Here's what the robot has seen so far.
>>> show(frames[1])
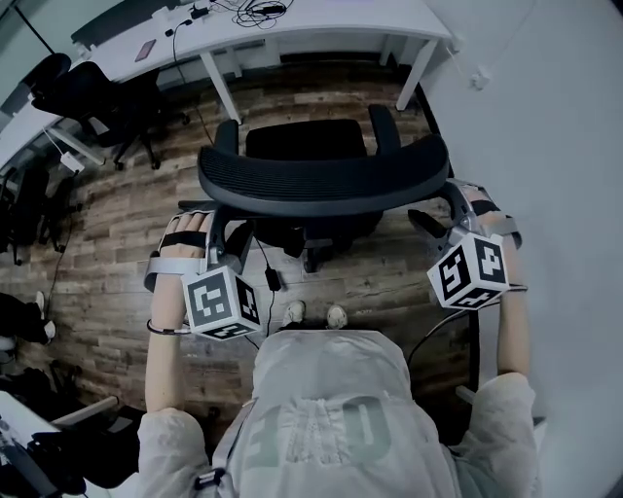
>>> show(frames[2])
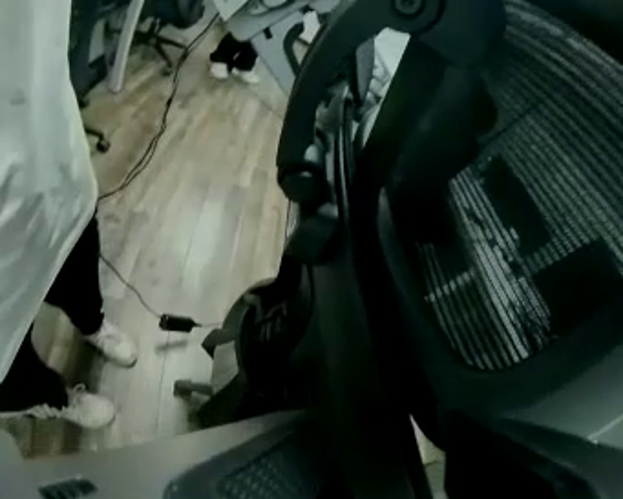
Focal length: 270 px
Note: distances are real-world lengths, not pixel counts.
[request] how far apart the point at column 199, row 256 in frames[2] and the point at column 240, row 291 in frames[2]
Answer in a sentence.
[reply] My estimate is 23.4 cm.
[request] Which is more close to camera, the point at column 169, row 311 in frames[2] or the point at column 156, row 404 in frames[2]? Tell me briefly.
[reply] the point at column 156, row 404 in frames[2]
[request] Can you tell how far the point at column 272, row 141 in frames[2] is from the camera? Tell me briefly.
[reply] Maybe 199.3 cm.
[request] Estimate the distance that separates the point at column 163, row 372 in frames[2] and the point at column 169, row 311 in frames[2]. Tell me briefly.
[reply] Approximately 22.9 cm.
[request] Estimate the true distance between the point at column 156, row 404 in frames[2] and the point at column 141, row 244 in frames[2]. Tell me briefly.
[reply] Somewhere around 63.5 cm.
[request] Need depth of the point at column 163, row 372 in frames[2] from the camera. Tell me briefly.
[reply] Around 90.2 cm.
